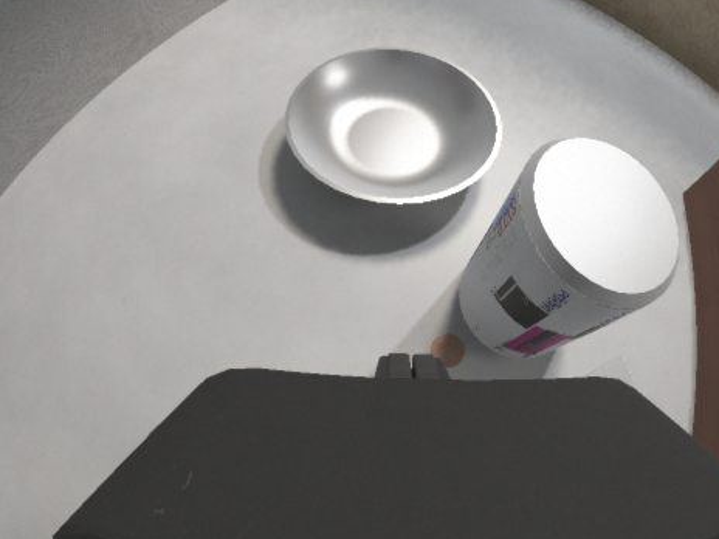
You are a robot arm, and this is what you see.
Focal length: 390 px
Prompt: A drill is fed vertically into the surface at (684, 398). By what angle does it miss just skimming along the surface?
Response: about 90°

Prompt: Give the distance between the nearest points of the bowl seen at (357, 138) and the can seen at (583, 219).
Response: about 1.2 inches

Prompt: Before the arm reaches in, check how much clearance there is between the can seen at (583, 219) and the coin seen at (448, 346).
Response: about 0.3 inches

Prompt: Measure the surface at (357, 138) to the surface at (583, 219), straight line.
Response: about 7.1 inches

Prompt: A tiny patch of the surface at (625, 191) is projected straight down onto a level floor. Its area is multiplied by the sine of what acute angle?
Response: about 90°

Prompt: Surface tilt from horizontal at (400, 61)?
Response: about 55°

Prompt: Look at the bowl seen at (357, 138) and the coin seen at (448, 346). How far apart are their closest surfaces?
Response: about 2.9 inches

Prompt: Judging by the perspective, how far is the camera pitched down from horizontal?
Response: about 68°

